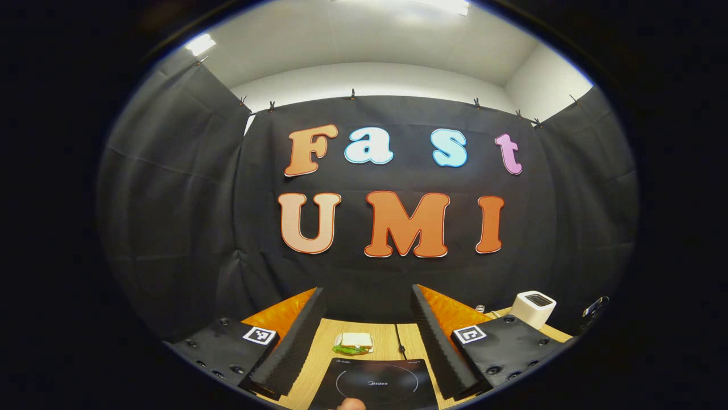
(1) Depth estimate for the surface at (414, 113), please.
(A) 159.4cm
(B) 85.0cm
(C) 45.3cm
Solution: B
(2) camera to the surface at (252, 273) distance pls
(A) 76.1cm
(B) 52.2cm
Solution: A
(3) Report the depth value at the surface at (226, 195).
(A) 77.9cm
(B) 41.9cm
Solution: A
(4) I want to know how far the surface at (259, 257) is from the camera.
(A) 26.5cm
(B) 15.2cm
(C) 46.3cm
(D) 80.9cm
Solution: D
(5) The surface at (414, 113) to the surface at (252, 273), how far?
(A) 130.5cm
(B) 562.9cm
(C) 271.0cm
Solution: A
